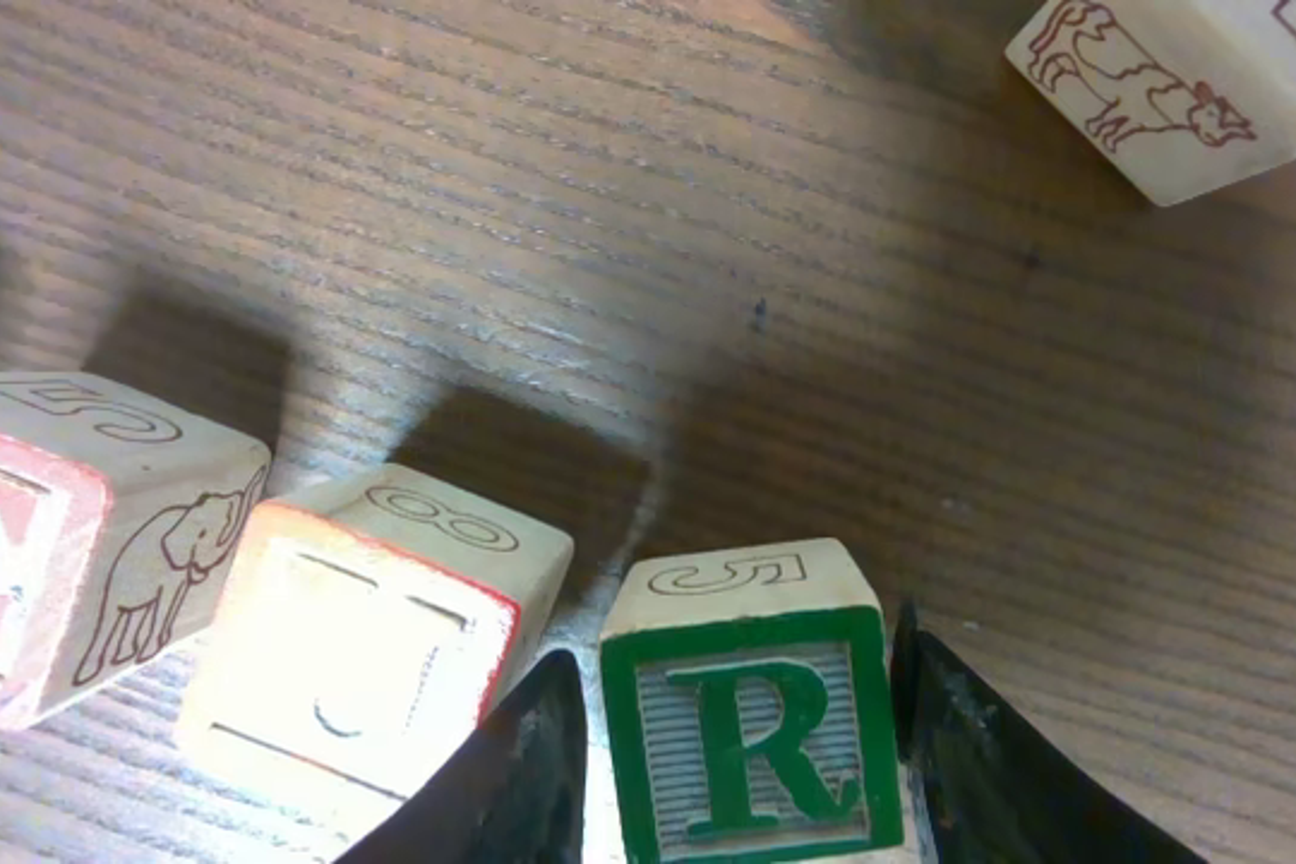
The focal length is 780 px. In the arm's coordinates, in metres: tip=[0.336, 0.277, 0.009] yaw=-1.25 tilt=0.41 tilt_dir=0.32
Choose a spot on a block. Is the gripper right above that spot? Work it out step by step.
Block: at (745, 637)
Going straight down, the gripper lands at: (722, 714)
Error right in the picture ≈ 0.003 m
Error up in the picture ≈ 0.014 m
Picture right, in the arm's axes = (cos(yaw), sin(yaw)) = (cos(-1.25), sin(-1.25)) = (0.315, -0.949)
Picture up, in the arm's axes = (-sin(yaw), cos(yaw)) = (0.949, 0.315)
Move = error right × picture right + error up × picture up = 0.003 × (0.315, -0.949) + 0.014 × (0.949, 0.315) = (0.014, 0.002) m
Target = tip + move = (0.336, 0.277) + (0.014, 0.002) = (0.350, 0.279) m
Length of the move = √(0.014² + 0.002²) = 0.014 m
Lined up (within 0.02 m)? 0.014 < 0.02, so yes
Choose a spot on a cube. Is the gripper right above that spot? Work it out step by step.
Cube: at (392, 589)
Going straight down, the gripper lands at: (722, 714)
Error right in the picture ≈ -0.035 m
Error up in the picture ≈ 0.019 m
Picture right, in the arm's axes = (cos(yaw), sin(yaw)) = (cos(-1.25), sin(-1.25)) = (0.315, -0.949)
Picture up, in the arm's axes = (-sin(yaw), cos(yaw)) = (0.949, 0.315)
Move = error right × picture right + error up × picture up = -0.035 × (0.315, -0.949) + 0.019 × (0.949, 0.315) = (0.007, 0.039) m
Target = tip + move = (0.336, 0.277) + (0.007, 0.039) = (0.343, 0.316) m
Length of the move = √(0.007² + 0.039²) = 0.040 m
Lined up (within 0.02 m)? 0.040 ≥ 0.02, so no
